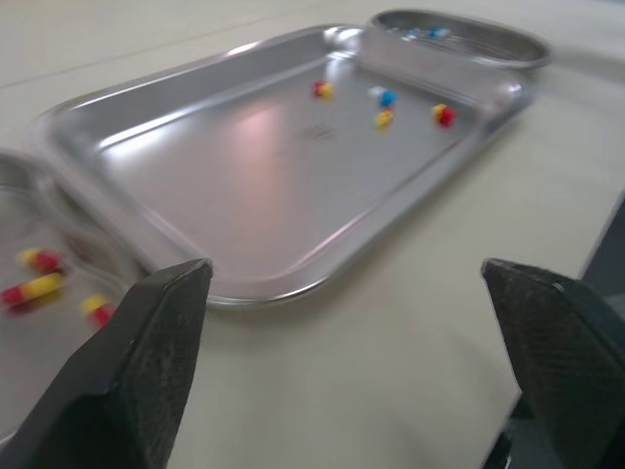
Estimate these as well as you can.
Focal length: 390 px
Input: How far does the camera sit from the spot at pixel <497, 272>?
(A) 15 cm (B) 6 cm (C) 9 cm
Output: (C)
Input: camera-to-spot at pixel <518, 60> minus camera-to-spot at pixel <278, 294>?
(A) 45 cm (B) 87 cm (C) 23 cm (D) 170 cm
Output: (C)
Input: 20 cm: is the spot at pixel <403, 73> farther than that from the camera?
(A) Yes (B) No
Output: (A)
